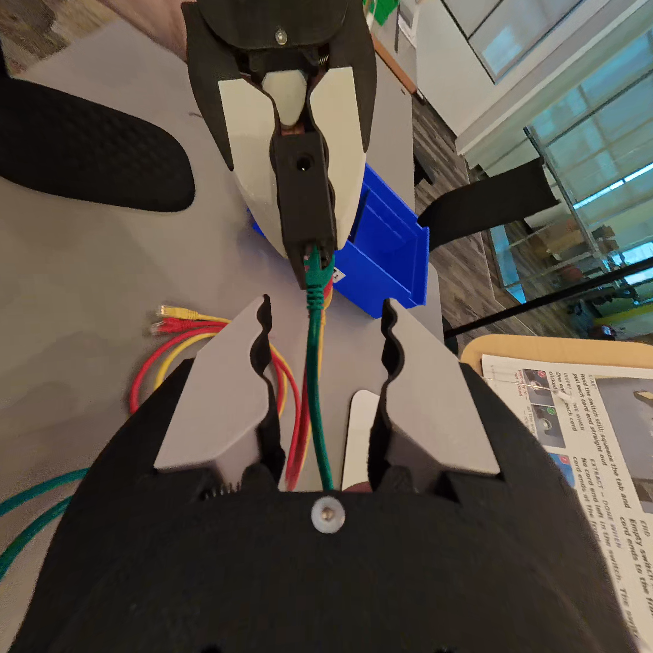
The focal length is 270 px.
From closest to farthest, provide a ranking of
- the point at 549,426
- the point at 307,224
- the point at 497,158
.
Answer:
1. the point at 307,224
2. the point at 549,426
3. the point at 497,158

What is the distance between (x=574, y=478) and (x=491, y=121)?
538.2 centimetres

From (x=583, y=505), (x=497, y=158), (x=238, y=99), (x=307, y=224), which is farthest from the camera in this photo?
(x=497, y=158)

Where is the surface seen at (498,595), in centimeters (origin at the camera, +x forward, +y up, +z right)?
(4.1, -4.0, 2.6)

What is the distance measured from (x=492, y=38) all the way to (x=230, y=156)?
543.5cm

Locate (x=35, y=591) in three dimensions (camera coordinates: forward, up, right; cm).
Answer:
(4.4, -4.2, -4.7)

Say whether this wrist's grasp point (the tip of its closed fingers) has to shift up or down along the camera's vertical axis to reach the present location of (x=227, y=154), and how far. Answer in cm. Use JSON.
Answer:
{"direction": "up", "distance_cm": 7.8}

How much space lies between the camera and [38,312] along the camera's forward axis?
9.34 inches

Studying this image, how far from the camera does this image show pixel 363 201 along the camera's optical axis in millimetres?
510

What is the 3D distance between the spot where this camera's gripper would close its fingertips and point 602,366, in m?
0.344

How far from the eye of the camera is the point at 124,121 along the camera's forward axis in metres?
0.326

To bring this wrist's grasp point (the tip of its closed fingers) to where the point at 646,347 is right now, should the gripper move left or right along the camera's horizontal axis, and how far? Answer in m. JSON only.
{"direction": "right", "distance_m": 0.361}

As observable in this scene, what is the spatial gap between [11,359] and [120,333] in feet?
0.240

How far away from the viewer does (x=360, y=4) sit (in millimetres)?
139

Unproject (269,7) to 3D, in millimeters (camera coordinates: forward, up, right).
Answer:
(131, 153, -27)

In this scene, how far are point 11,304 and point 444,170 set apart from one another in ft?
14.477

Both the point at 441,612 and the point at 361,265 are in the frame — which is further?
the point at 361,265

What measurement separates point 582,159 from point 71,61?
21.831 feet

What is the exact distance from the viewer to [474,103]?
4.113 m

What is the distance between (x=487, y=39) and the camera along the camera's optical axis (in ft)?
11.642

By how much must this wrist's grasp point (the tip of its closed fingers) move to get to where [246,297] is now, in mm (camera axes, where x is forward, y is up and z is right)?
(213, 24, -108)

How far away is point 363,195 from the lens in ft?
1.700

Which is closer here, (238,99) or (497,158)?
(238,99)

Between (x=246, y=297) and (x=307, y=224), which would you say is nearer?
(x=307, y=224)

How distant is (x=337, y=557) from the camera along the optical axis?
0.146 ft

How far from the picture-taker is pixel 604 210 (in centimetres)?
492.3

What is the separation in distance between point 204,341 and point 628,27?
18.526 feet
